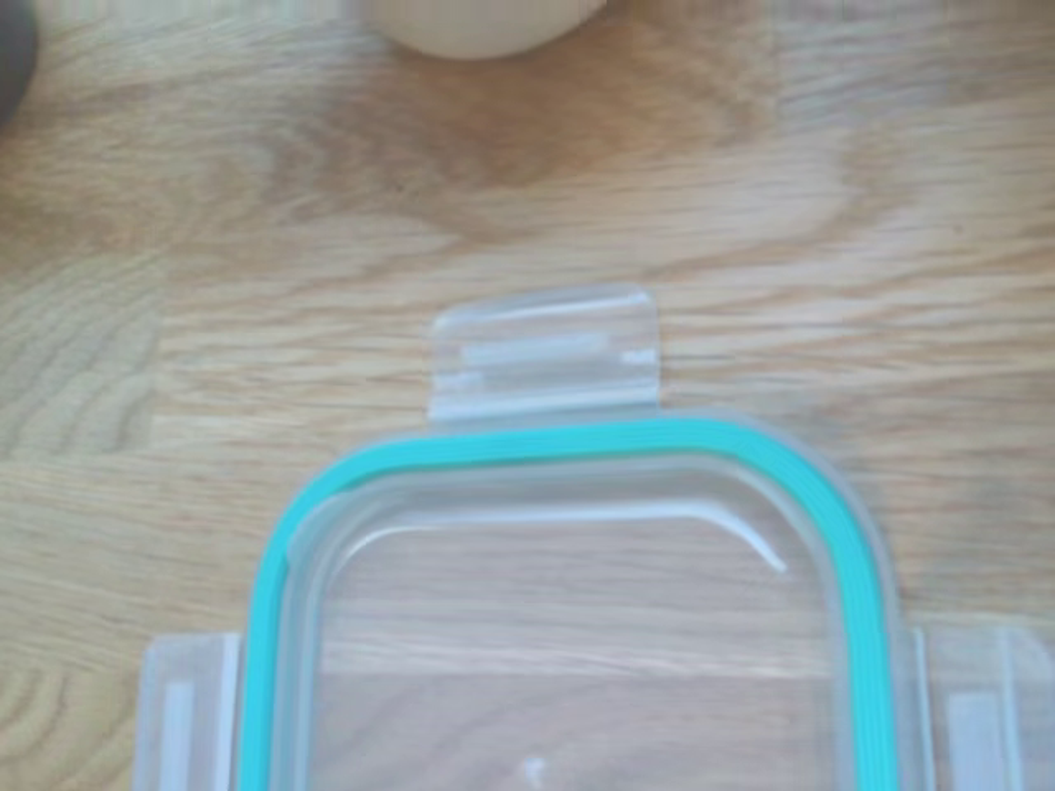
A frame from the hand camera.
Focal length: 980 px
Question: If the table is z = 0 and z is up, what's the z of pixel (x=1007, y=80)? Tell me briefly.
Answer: Relative to the table, the height of pixel (x=1007, y=80) is 0.0 cm.

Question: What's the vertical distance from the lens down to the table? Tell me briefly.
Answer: The camera is 18.4 cm above the table.

